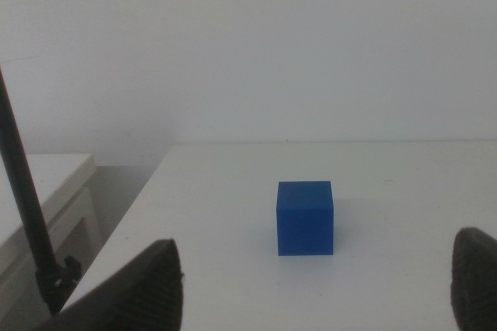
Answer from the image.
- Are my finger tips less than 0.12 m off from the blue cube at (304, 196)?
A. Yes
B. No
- B
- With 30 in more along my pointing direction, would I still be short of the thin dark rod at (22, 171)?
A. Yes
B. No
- B
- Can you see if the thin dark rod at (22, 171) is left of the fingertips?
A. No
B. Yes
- B
